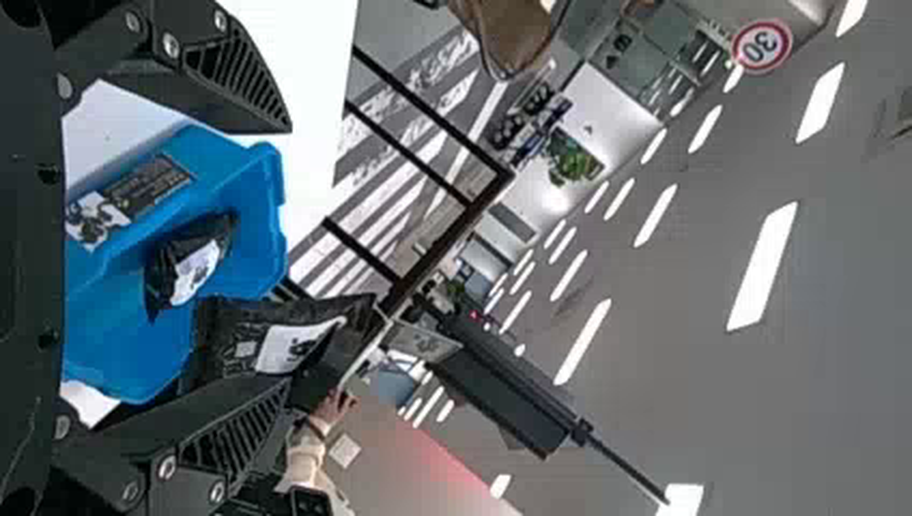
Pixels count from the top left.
The real width of the black packet located at (186, 259) is roughly 2.4in.
The camera sees the black packet located at (186, 259) at a depth of 17.9in.
The longest side of the black packet located at (186, 259) is approximately 4.8in.
